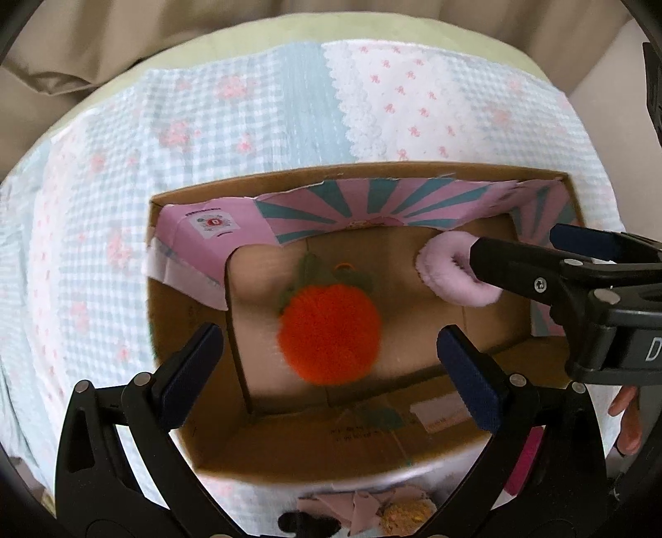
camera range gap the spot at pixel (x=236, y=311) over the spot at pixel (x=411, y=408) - 50 mm.
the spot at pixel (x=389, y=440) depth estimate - 124 mm.
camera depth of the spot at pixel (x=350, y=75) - 258 mm.
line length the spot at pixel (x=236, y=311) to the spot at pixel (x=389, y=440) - 156 mm.
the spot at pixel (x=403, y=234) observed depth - 222 mm.
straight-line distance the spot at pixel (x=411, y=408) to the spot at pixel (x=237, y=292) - 167 mm.
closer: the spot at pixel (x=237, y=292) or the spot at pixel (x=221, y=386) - The spot at pixel (x=221, y=386).
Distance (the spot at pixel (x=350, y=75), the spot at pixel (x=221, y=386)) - 349 mm.
